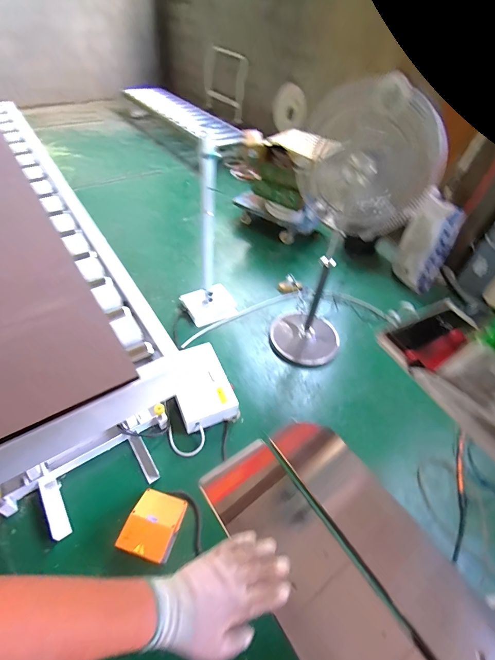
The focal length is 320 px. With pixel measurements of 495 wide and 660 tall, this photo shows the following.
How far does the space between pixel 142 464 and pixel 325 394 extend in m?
1.001

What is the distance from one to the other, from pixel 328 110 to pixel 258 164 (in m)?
1.531

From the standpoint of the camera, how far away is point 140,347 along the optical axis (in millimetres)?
885

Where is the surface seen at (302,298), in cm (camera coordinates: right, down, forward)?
(37.8, -21.6, 220.3)

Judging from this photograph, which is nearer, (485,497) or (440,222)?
(485,497)

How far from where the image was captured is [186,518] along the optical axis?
1374 millimetres

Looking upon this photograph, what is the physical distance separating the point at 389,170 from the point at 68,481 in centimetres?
179.0

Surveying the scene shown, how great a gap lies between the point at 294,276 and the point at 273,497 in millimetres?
1627

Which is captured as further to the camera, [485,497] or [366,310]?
[366,310]

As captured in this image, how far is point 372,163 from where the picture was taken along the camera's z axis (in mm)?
1125

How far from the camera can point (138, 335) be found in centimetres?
92.2

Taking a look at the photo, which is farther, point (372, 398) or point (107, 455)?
point (372, 398)

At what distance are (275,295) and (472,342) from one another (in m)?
1.698

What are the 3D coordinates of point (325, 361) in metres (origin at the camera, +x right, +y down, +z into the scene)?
(0.448, 0.179, 1.854)

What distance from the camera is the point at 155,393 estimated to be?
888mm

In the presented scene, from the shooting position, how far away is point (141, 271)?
2.155 meters

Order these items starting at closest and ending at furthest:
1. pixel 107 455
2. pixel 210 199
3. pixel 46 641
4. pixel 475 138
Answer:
pixel 46 641 → pixel 107 455 → pixel 210 199 → pixel 475 138

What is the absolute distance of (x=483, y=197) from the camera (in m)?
2.105

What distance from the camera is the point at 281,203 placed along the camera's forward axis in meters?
2.559

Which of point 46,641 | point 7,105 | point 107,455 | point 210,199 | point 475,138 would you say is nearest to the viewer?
point 46,641

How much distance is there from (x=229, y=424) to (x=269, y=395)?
0.990ft

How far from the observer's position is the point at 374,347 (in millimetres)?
1776

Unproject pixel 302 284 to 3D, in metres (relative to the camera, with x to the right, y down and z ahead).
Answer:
(0.395, -0.322, 2.304)
